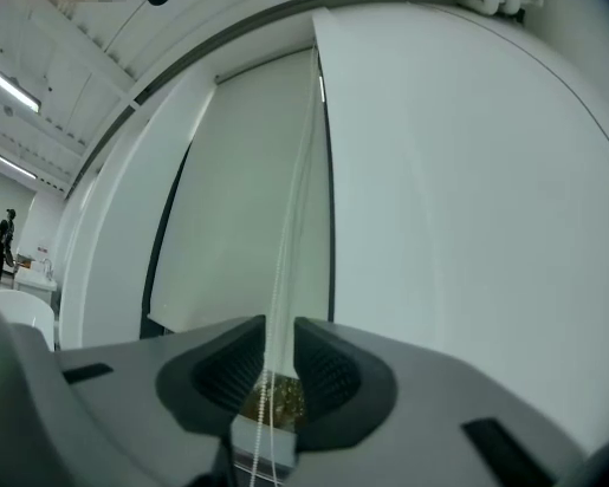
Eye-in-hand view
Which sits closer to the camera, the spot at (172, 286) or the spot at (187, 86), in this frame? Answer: spot at (172, 286)
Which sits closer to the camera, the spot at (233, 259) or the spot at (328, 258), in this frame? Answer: spot at (328, 258)
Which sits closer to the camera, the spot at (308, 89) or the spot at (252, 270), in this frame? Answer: spot at (252, 270)
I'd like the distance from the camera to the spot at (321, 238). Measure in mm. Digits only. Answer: 457
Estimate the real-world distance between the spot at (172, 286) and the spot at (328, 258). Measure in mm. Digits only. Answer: 580
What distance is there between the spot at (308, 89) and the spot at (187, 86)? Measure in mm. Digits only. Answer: 740
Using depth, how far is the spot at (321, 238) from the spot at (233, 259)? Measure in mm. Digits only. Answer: 267
